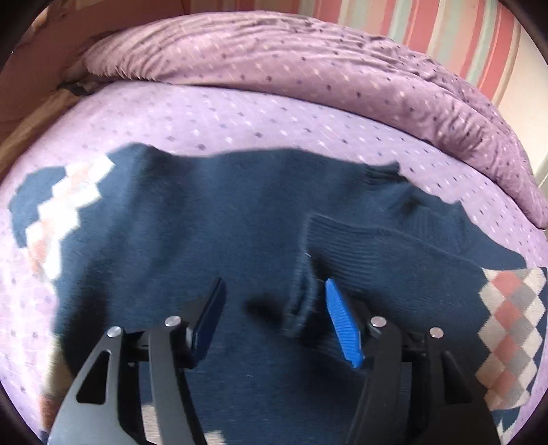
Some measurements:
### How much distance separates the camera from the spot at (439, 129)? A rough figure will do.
Estimated at 28 centimetres.

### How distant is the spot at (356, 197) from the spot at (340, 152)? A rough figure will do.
Around 9 centimetres.

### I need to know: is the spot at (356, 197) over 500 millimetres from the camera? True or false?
False

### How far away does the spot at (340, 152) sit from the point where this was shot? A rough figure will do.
Roughly 24 centimetres.

